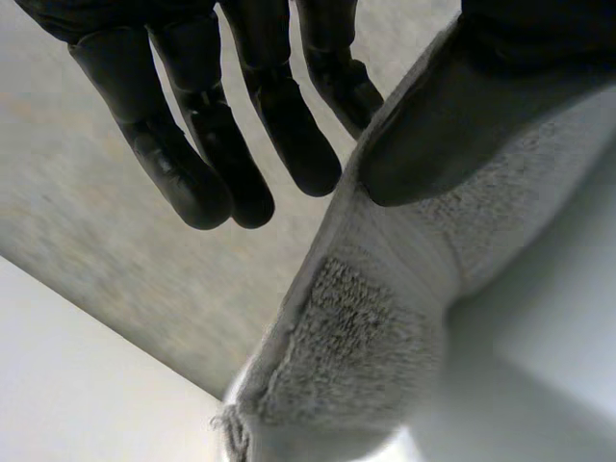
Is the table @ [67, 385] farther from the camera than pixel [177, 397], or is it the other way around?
I think pixel [177, 397].
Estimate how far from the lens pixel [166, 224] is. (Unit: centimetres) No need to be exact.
It's roughly 70 cm from the lens.
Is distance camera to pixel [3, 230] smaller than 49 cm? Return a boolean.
False
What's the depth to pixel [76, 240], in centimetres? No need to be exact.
67 cm.
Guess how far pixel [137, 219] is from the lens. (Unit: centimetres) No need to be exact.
Looks like 69 cm.
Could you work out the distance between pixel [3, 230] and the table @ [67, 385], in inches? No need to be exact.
Straight line: 12 in.
